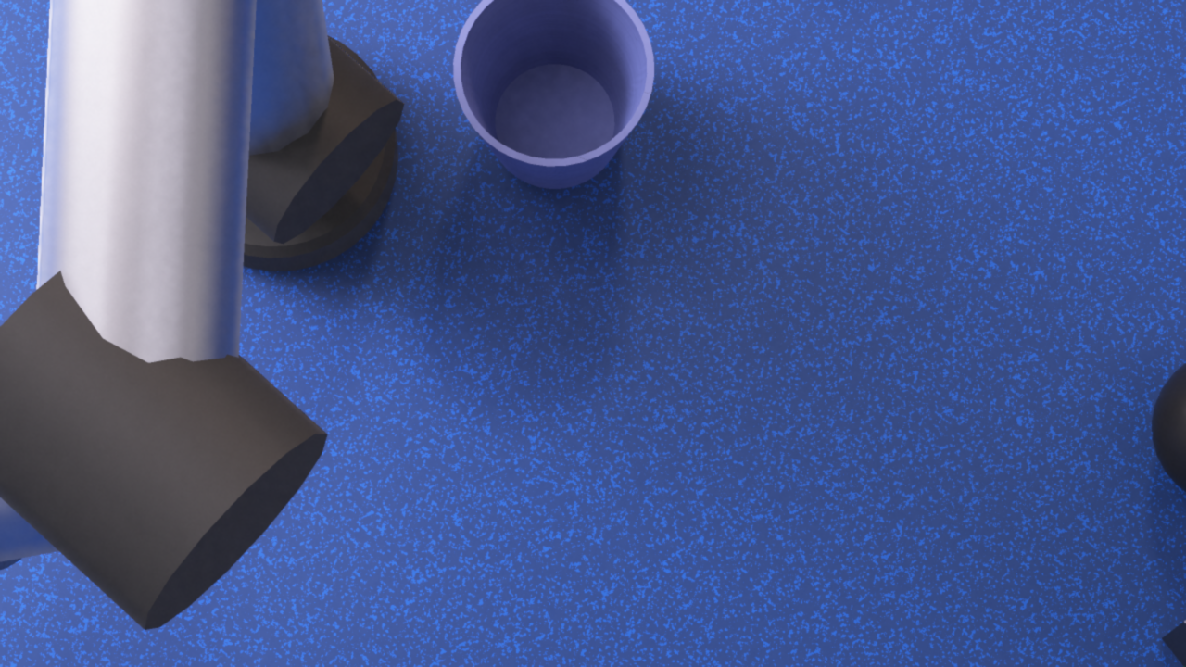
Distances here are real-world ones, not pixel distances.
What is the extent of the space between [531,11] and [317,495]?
0.736 ft

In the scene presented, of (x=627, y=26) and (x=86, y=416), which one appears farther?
(x=627, y=26)

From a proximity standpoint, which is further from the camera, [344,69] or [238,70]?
[344,69]

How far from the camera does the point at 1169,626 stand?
1.60 metres

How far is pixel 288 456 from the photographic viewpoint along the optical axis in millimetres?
1089

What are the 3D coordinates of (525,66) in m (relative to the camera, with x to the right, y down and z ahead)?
(-0.029, -0.116, 1.635)

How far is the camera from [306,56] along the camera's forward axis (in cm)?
142.0

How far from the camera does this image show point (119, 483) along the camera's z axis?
1075mm

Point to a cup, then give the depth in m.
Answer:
(553, 83), 1.639 m

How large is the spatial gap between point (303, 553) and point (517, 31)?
9.39 inches

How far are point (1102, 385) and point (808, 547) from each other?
0.474ft

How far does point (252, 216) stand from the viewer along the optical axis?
1533 millimetres

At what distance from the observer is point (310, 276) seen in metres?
1.63

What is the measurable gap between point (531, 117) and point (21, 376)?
58.3 cm

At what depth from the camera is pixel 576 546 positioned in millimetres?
1604

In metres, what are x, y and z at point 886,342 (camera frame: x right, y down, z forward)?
(0.126, 0.004, 1.622)

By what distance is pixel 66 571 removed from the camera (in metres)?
1.60
